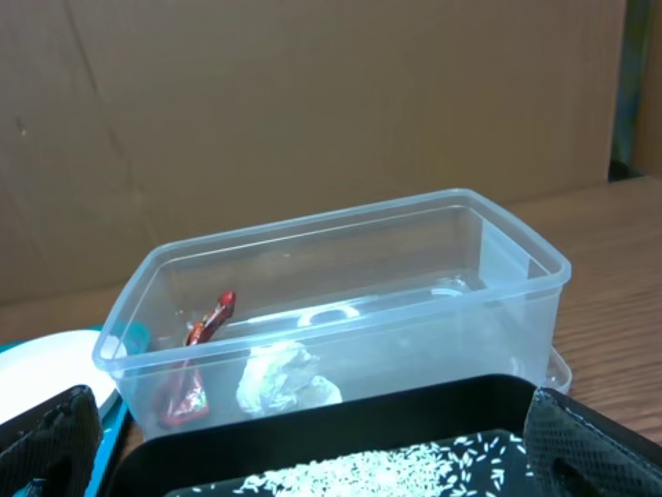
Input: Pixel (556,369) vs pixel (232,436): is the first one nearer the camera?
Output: no
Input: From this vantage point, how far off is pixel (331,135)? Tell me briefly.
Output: 58.3 centimetres or so.
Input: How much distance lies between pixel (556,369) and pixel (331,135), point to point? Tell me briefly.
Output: Straight line: 37.8 centimetres.
